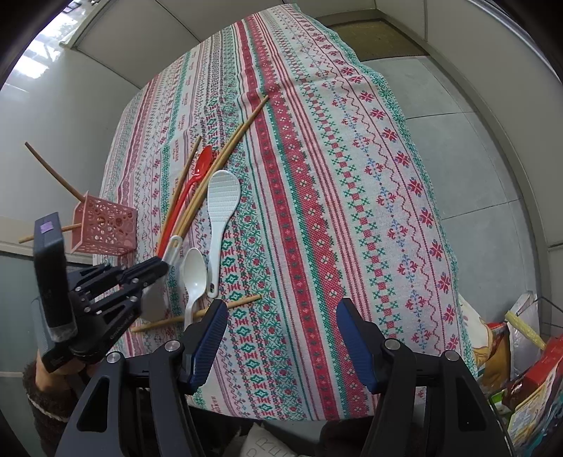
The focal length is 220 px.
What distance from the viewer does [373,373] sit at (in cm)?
6.4

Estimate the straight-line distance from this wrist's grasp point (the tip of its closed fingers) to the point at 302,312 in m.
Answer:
0.06

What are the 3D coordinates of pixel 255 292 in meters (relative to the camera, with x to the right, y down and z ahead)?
(-0.026, 0.044, 0.205)

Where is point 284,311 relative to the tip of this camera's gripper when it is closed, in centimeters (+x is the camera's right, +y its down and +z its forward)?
(0.1, 2.2, 6.3)

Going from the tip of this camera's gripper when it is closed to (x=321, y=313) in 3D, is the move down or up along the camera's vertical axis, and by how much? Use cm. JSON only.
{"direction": "down", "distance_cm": 2.1}

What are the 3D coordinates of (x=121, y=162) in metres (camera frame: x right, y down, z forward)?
(-0.369, -0.193, 0.368)

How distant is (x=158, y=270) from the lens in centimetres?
21.7

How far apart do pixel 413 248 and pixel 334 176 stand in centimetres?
9.6

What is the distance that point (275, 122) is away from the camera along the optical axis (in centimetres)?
22.0

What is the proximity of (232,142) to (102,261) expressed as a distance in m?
0.37

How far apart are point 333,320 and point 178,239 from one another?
19.7 cm

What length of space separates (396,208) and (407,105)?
554 millimetres

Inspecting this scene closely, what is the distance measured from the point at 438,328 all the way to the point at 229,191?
24.5cm

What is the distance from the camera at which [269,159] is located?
0.709 ft

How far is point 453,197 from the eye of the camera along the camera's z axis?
1.307ft

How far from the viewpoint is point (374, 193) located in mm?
174

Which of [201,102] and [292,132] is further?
[201,102]

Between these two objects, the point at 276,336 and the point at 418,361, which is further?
the point at 276,336

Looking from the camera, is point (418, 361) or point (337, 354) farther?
point (337, 354)

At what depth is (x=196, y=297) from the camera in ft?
0.74

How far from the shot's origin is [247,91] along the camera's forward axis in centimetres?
24.8

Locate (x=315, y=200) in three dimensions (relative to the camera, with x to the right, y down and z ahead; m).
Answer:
(0.030, -0.043, 0.193)

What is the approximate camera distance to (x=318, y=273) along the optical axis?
0.610 ft

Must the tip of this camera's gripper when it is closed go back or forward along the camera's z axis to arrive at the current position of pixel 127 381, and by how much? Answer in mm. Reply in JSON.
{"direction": "back", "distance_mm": 73}

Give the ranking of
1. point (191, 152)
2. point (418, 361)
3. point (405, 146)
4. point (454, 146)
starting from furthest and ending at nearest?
point (454, 146)
point (191, 152)
point (405, 146)
point (418, 361)

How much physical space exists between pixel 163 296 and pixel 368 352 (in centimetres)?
26.3

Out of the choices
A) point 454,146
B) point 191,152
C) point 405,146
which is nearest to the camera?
point 405,146
